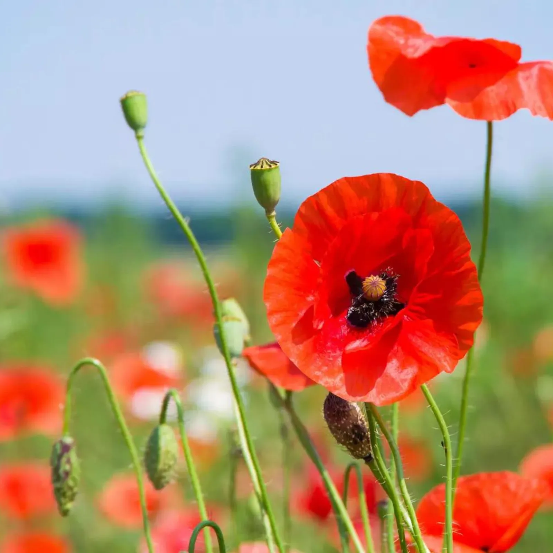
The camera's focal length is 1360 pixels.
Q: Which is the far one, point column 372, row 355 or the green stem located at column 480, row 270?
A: the green stem located at column 480, row 270
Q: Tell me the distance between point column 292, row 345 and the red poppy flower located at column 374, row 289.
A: 3.2 centimetres
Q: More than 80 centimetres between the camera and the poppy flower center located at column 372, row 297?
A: no
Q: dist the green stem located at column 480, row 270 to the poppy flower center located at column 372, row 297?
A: 6.0 centimetres
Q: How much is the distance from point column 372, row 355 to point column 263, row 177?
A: 6.3 centimetres
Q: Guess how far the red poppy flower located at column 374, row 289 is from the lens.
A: 39.5 centimetres
